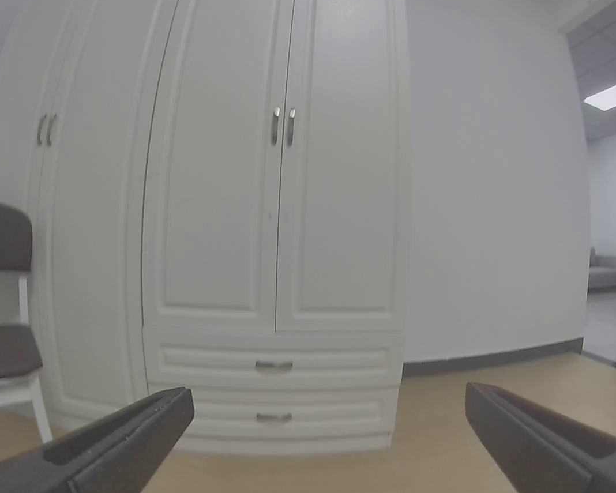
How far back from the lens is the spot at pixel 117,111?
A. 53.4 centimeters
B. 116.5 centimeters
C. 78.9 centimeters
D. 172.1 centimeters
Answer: C.
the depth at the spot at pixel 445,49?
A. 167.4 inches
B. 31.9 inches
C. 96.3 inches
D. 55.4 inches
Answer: D.
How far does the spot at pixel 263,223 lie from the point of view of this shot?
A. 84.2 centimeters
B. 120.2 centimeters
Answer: A.
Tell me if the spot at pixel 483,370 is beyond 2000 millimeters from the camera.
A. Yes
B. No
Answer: B.
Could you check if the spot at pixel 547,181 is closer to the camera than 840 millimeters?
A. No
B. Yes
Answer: A.
